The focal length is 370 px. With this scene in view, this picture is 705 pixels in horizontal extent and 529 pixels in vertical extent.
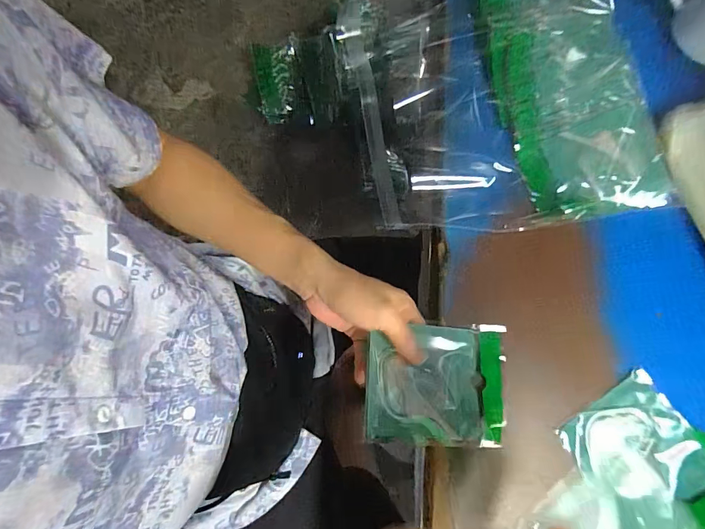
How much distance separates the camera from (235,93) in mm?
1204

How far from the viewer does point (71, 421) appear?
0.757ft

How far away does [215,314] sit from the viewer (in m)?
0.382

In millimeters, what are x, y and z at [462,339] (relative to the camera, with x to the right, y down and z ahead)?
(107, 73, 361)

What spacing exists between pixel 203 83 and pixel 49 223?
1196mm

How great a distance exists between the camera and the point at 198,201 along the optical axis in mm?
354

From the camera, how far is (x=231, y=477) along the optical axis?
44.6cm

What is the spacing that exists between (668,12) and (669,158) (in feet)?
0.635

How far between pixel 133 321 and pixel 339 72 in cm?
94.5

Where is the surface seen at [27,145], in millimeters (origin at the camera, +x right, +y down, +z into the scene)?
(-170, -62, 194)

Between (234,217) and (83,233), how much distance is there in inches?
5.56

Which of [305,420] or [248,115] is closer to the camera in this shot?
[305,420]

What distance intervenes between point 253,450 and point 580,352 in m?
0.398

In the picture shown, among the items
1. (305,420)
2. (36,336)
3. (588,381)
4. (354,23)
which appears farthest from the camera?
(354,23)

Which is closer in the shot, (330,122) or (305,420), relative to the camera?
(305,420)

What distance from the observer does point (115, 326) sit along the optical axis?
0.248 meters

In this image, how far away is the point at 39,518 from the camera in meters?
0.210

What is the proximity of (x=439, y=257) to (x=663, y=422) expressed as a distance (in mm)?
259

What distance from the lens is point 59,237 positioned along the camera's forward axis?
0.215 meters

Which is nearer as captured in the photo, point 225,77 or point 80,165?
point 80,165

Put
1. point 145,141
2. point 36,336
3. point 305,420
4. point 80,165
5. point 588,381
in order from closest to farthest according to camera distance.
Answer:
point 36,336 < point 80,165 < point 145,141 < point 588,381 < point 305,420

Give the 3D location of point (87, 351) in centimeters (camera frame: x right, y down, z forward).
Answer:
(-16.7, 5.5, 23.4)

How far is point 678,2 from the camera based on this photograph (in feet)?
1.354
